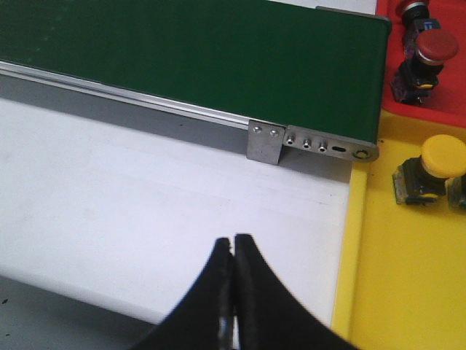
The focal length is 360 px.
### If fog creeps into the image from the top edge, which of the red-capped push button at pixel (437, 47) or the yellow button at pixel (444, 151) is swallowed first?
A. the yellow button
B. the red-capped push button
B

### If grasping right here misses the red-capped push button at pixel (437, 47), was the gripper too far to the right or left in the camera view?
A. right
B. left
B

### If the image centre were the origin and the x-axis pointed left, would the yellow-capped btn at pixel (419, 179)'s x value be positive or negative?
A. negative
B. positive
A

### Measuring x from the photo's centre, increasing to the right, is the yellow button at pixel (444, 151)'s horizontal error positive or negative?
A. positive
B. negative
A

